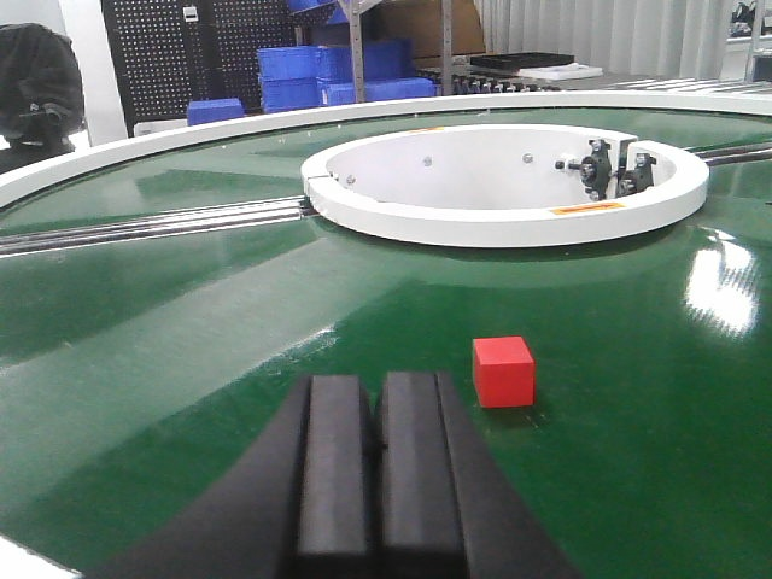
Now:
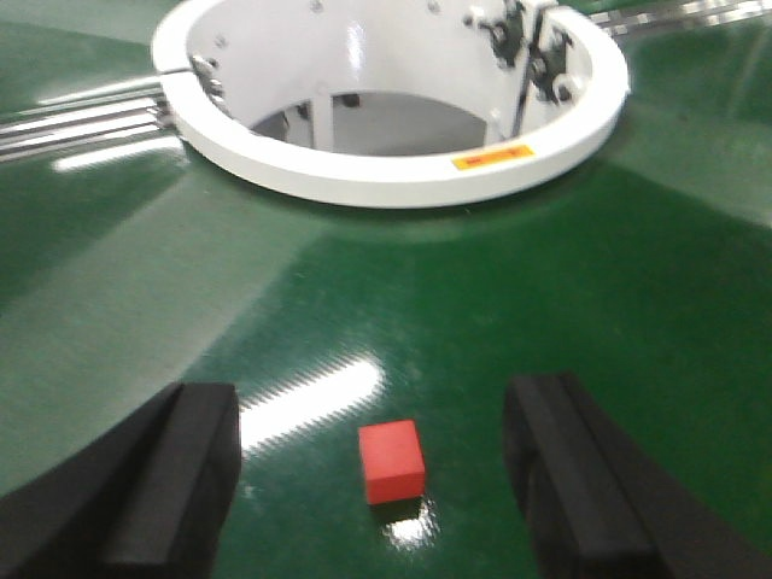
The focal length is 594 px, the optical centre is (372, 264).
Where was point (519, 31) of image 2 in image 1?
[606, 165]
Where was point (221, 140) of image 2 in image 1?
[354, 205]
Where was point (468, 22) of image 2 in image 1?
[560, 166]
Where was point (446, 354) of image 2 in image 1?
[551, 328]
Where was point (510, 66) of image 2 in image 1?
[601, 195]
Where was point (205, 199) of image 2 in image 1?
[338, 247]
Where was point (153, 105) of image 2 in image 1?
[298, 205]
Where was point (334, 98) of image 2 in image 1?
hidden
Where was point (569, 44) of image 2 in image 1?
[653, 162]
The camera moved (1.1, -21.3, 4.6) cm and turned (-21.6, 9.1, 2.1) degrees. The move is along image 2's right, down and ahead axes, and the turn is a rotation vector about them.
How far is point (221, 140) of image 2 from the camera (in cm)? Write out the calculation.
Match in image 1: (354, 205)
Lens distortion: small
Without the rotation = (354, 205) rotated by (21.6, -9.1, -2.1) degrees = (242, -44)
Parallax in y = -44 - 140 = -184 px
Pixels from centre = -44 - 264 = -308 px
Depth = (focal length * move down - pixels from centre * move ahead) / parallax = (594 * (-21.3) - (-308) * 4.6) / (-184) = (-12652.2 - (-1416.8)) / (-184) = -11235.4 / (-184) = 61.1 cm
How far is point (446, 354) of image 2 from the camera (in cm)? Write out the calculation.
Match in image 1: (551, 328)
Lens distortion: small
Without the rotation = (551, 328) rotated by (21.6, -9.1, -2.1) degrees = (453, 96)
Parallax in y = 96 - 354 = -258 px
Pixels from centre = 96 - 264 = -168 px
Depth = (focal length * move down - pixels from centre * move ahead) / parallax = (594 * (-21.3) - (-168) * 4.6) / (-258) = (-12652.2 - (-772.8)) / (-258) = -11879.4 / (-258) = 46.0 cm
